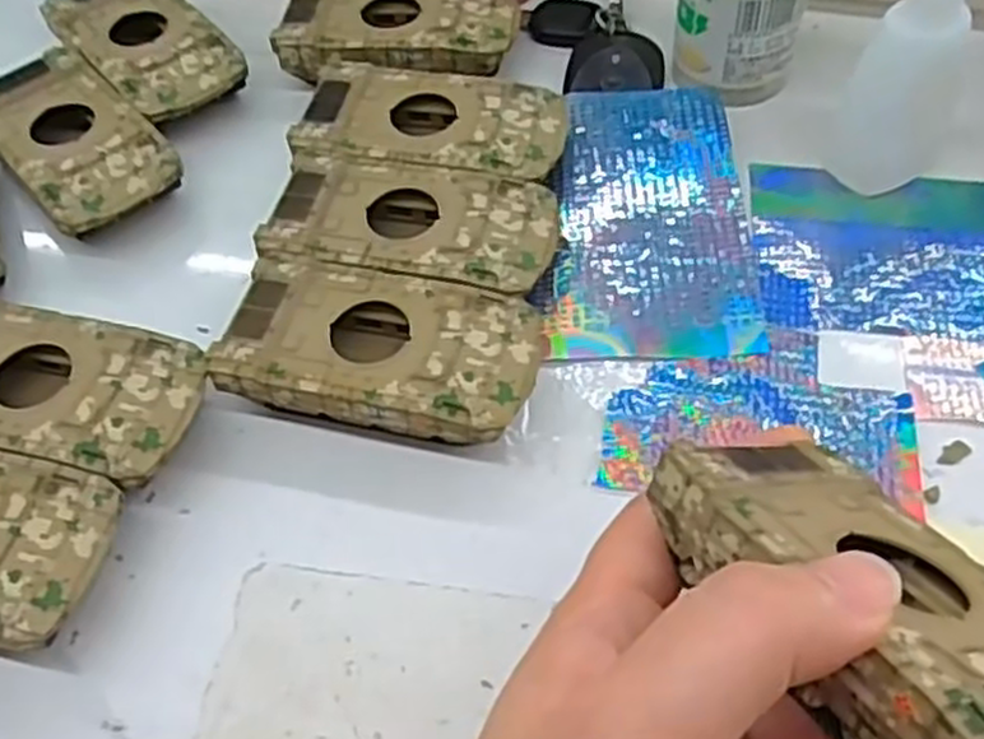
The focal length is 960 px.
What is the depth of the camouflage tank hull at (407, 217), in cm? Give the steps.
Endpoints: (277, 201), (557, 245)
True size ≈ 9.9 cm
Size in the image = √((557 − 277)² + (245 − 201)²) = 283 px
Distance from the camera = focal length × true size ÷ size in the image = 960 × 9.9 ÷ 283 = 33.6 cm
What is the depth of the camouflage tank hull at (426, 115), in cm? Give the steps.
Endpoints: (309, 103), (567, 135)
True size ≈ 9.8 cm
Size in the image = √((567 − 309)² + (135 − 103)²) = 260 px
Distance from the camera = focal length × true size ÷ size in the image = 960 × 9.8 ÷ 260 = 36.2 cm
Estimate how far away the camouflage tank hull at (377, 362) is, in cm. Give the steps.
Endpoints: (230, 321), (535, 383)
True size ≈ 9.9 cm
Size in the image = √((535 − 230)² + (383 − 321)²) = 311 px
Distance from the camera = focal length × true size ÷ size in the image = 960 × 9.9 ÷ 311 = 30.6 cm
